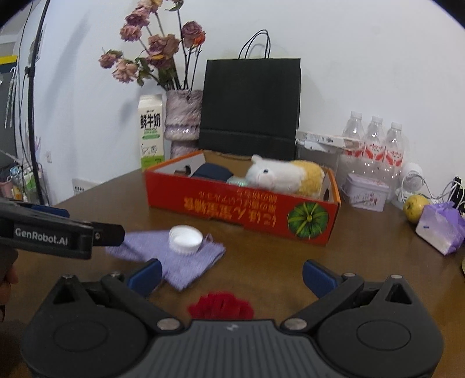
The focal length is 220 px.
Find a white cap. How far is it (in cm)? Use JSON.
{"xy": [185, 238], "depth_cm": 25.6}
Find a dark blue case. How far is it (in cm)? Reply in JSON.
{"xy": [210, 171], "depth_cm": 42.4}
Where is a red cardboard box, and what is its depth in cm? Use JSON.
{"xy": [241, 209], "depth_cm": 32.5}
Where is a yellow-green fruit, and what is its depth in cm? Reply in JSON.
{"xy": [415, 208], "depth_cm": 35.5}
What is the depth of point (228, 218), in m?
0.340
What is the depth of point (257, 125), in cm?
49.4
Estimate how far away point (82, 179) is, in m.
1.016
